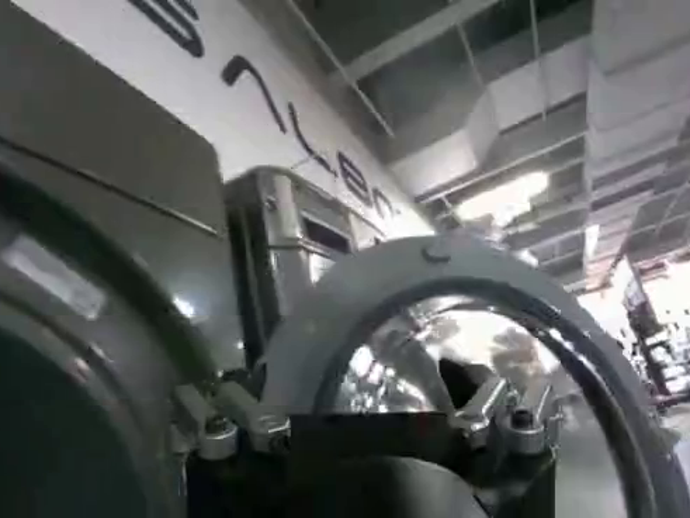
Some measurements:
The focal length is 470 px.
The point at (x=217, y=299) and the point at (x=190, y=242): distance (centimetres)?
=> Approx. 6.6 cm.
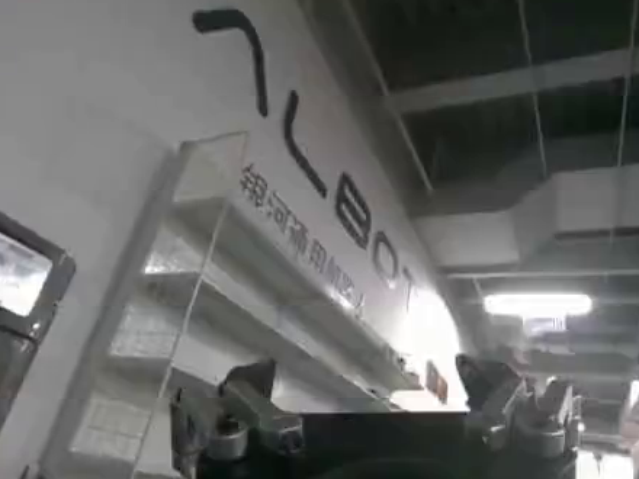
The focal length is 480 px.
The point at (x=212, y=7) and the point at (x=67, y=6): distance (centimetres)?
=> Approx. 81.5 cm.
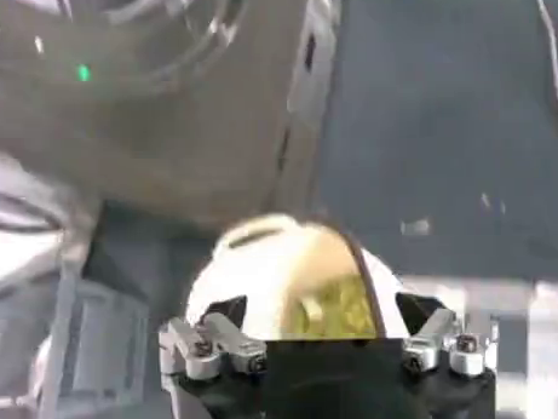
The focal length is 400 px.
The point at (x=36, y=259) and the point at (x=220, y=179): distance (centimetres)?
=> Approx. 64.2 cm.
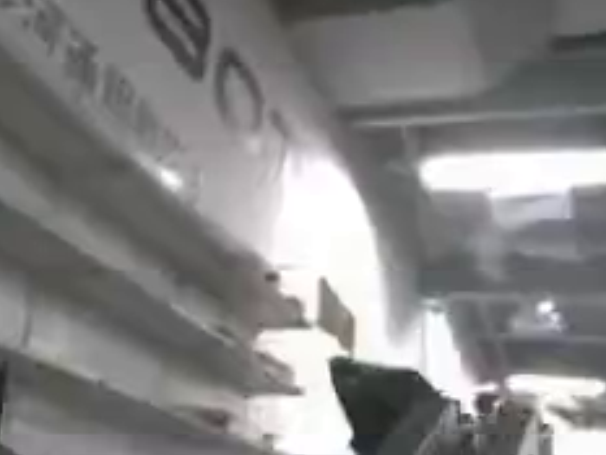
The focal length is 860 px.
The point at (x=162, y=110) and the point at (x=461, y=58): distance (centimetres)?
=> Approx. 236.8 cm.
